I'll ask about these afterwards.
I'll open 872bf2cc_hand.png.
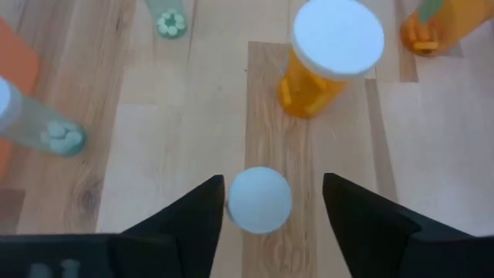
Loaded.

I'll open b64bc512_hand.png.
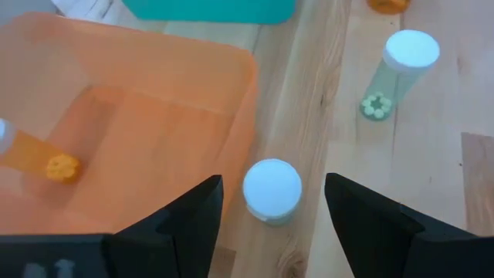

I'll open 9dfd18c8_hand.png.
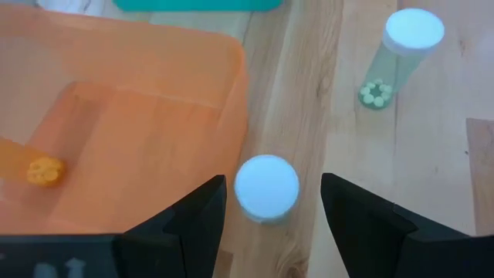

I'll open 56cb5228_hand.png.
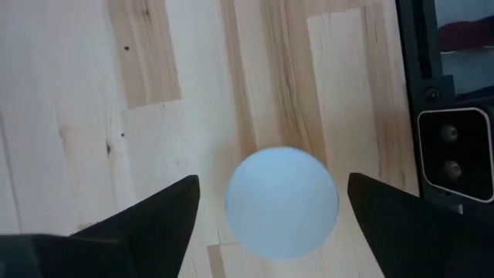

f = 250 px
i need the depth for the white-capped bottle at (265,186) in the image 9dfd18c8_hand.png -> 10.0 cm
